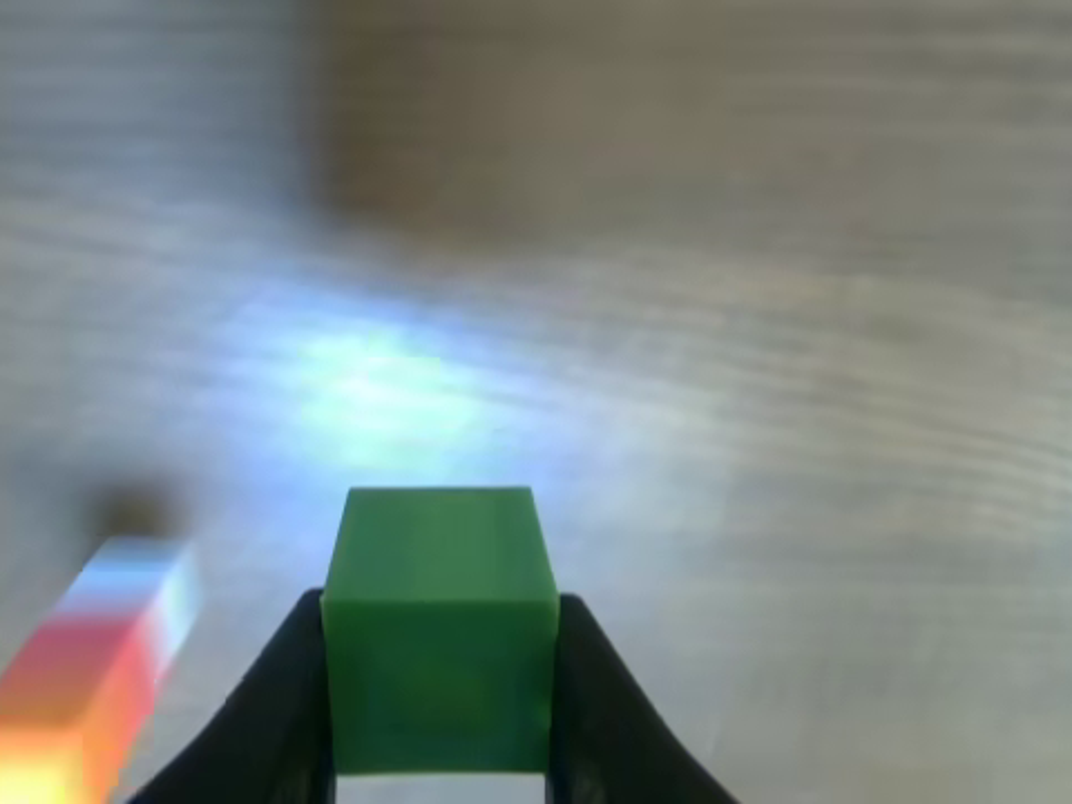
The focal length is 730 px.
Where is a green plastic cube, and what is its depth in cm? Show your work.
Location: (443, 595)
Edge pixels: (325, 632), (557, 629)
Span in the image = √((557 - 325)² + (632 - 629)²) = 232 px
Real span ≈ 2.6 cm
Distance = focal length · real span / span in the image = 730 · 2.6 / 232 = 8.2 cm
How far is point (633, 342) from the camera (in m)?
0.19
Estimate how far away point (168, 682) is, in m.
0.23
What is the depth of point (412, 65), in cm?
16.7
